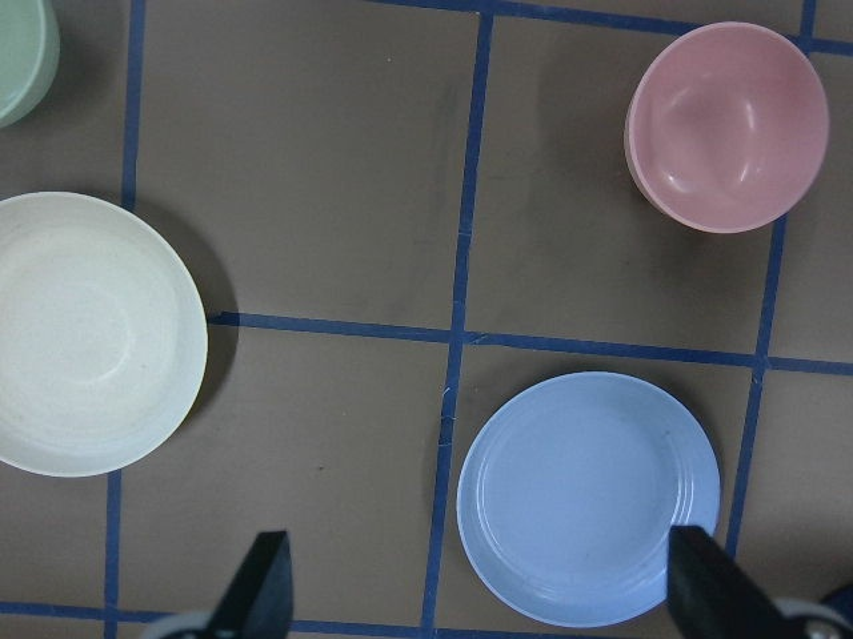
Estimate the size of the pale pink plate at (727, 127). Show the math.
Actual span: about 13.3 cm
Edge pixels: (681, 222), (775, 34)
Apparent span = sqrt((775 - 681)^2 + (222 - 34)^2) = 210 px
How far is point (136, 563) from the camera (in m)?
0.477
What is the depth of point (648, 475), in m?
0.486
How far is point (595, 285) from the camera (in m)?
0.470
